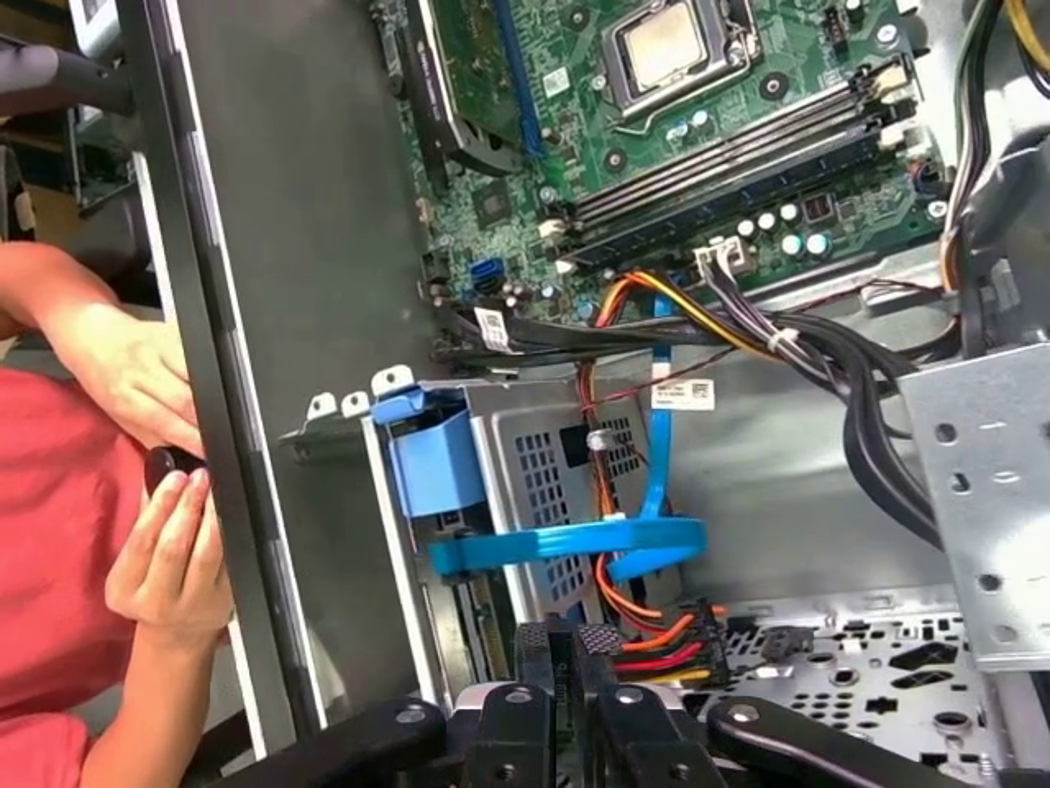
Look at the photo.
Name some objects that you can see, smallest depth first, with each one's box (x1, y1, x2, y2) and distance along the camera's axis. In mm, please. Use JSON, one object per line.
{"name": "perforated metal bracket", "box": [901, 345, 1050, 671], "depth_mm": 126}
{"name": "black cable bundle", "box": [776, 315, 942, 548], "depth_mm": 201}
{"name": "perforated metal bracket", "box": [371, 364, 415, 399], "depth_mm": 211}
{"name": "black cable bundle", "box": [431, 307, 720, 368], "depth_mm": 270}
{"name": "green motherboard", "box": [376, 0, 940, 323], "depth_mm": 322}

